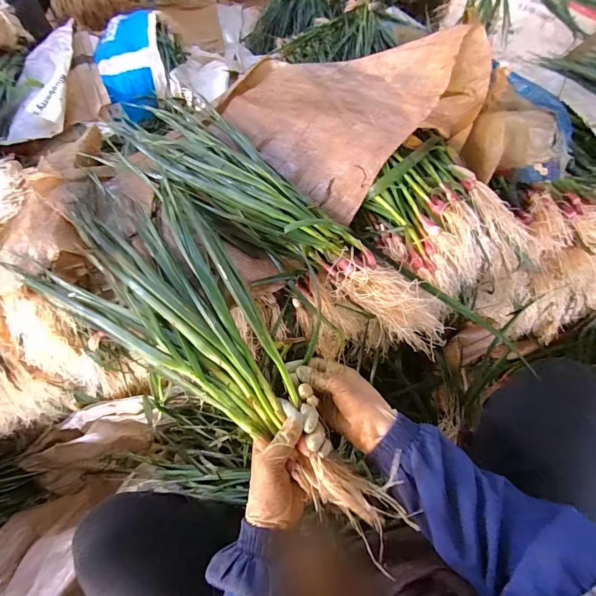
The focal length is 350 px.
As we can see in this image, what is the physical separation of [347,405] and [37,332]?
521 millimetres

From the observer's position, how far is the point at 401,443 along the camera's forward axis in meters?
0.376

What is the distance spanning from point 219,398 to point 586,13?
5.003 feet

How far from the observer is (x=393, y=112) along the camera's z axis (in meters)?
0.581

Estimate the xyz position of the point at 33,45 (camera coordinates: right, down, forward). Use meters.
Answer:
(-0.910, -0.869, 1.217)

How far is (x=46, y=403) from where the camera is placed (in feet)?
2.214

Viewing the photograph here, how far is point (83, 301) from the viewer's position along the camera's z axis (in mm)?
532

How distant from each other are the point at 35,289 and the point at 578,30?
160.0 centimetres

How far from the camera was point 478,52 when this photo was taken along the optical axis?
561mm

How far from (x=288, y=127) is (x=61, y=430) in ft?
2.649

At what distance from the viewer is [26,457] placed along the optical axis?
777mm

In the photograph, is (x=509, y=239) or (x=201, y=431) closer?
(x=509, y=239)

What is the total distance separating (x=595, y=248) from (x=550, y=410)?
0.298 metres

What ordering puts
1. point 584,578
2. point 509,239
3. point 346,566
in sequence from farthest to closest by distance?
point 509,239
point 346,566
point 584,578

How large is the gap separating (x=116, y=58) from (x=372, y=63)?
0.896m

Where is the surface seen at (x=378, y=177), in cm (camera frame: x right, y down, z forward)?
(12.4, -18.6, 54.6)

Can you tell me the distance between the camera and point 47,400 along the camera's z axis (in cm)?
67.1

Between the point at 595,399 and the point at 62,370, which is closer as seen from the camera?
the point at 595,399

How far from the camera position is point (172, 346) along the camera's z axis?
45.5cm

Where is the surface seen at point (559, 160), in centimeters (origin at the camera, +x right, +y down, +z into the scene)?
(38.4, -20.3, 52.0)

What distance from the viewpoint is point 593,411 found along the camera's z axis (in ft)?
1.419

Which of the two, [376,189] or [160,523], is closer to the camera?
[160,523]

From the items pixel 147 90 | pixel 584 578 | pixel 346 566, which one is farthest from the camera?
pixel 147 90
